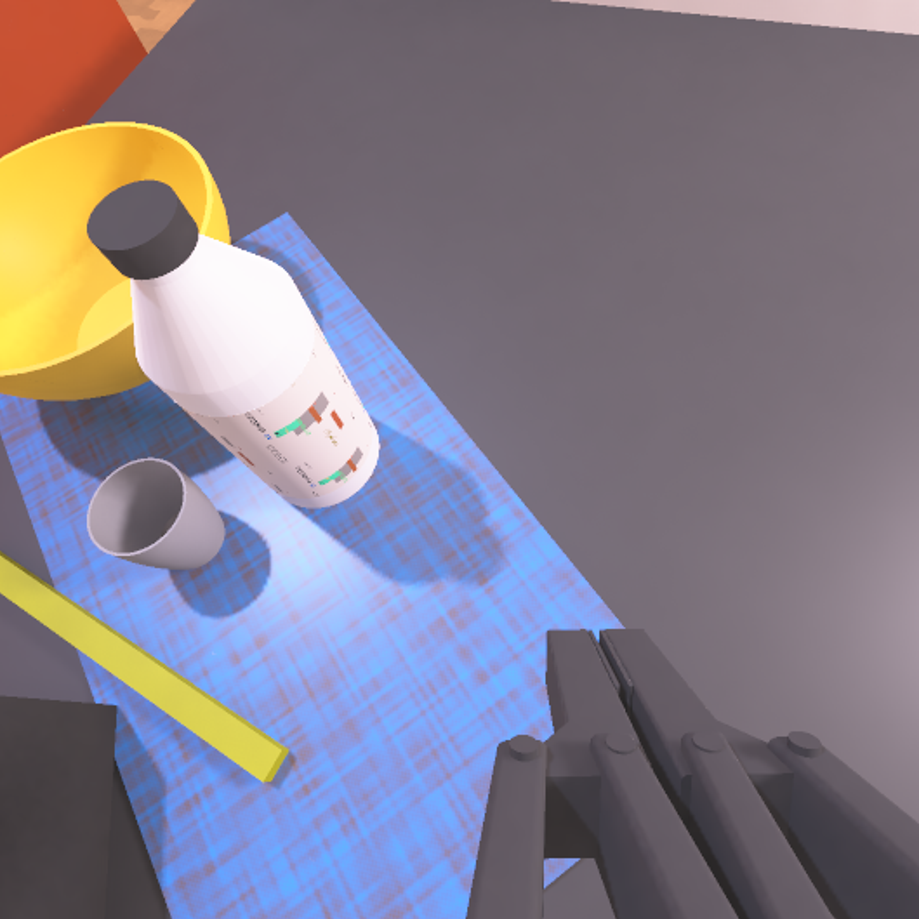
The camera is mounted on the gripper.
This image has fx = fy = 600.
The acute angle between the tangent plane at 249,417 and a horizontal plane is 90 degrees.
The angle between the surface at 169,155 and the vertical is 9 degrees.
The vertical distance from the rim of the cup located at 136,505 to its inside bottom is 5 cm.
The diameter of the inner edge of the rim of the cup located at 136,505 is 5 cm.
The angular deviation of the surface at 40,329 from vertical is 44 degrees.
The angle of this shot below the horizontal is 64 degrees.
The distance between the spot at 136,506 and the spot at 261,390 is 14 cm.
